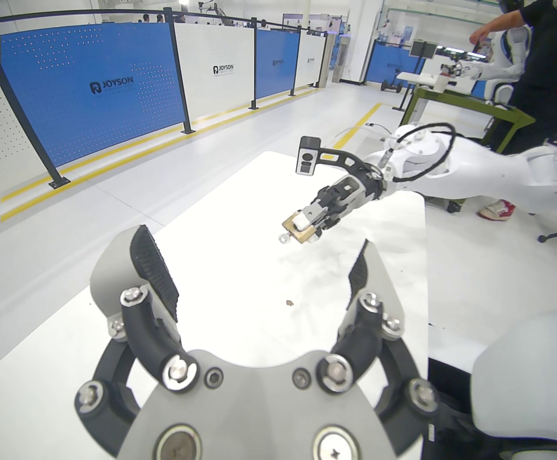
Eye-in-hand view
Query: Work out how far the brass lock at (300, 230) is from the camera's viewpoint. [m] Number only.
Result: 0.313
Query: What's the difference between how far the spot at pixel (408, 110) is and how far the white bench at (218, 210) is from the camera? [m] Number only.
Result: 0.893
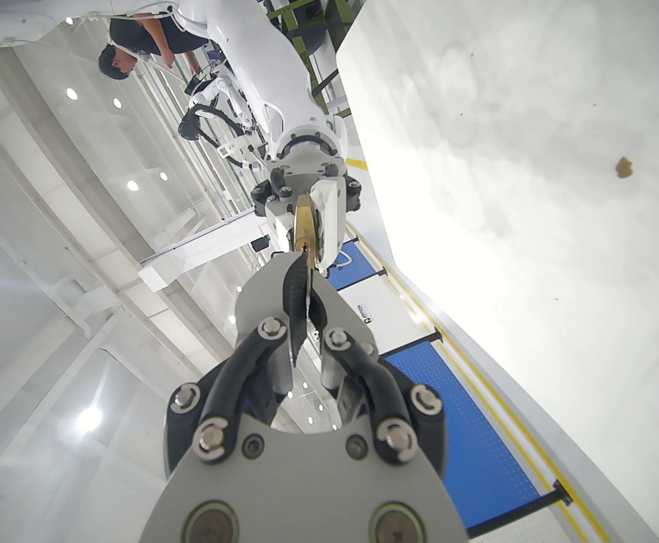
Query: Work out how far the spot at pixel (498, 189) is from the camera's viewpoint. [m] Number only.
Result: 0.267
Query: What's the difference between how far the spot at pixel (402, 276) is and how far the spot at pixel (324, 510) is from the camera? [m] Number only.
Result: 2.997
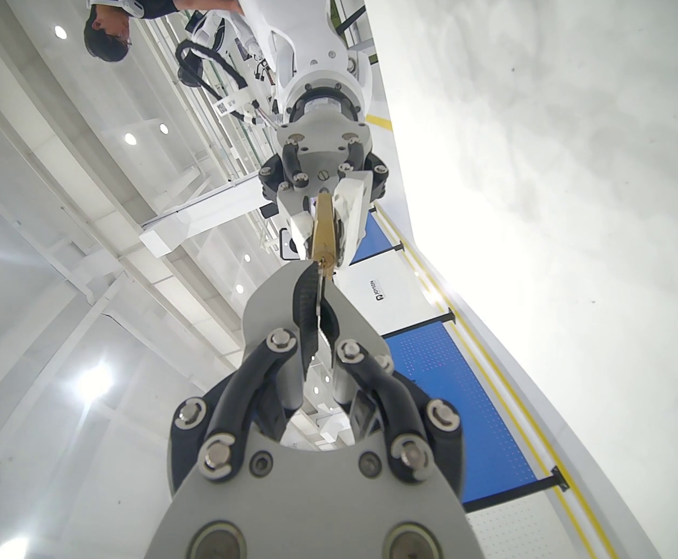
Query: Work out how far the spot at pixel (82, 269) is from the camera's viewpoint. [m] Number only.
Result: 2.774
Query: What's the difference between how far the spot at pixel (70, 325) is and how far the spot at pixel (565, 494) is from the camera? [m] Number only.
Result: 1.019
